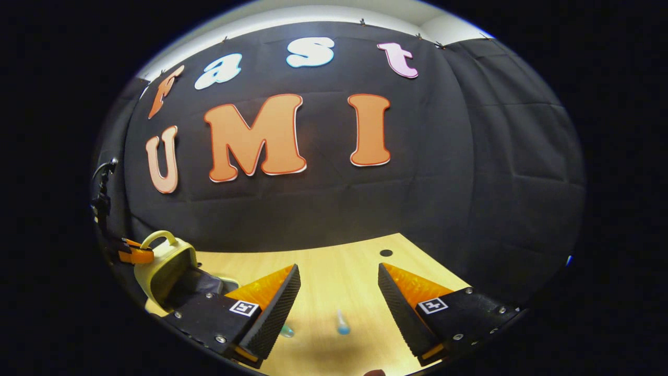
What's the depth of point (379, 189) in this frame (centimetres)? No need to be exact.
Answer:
66 cm.
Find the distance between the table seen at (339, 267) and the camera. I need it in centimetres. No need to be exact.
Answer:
56 cm.
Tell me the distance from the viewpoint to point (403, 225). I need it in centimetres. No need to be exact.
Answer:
75 cm.
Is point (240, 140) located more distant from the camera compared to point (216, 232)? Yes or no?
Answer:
No.
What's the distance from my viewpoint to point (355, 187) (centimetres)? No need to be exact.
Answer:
63 cm.
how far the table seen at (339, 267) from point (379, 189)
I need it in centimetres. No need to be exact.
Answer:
37 cm.
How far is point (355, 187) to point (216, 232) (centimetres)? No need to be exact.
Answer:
63 cm.
